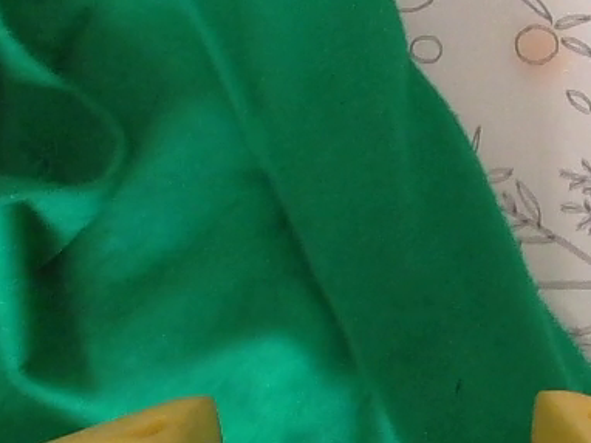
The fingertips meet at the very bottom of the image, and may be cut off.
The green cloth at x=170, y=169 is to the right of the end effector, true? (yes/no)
No
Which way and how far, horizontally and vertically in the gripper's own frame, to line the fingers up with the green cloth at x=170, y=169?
4.0 centimeters left and 2.5 centimeters up
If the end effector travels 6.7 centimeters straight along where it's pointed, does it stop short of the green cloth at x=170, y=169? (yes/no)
No
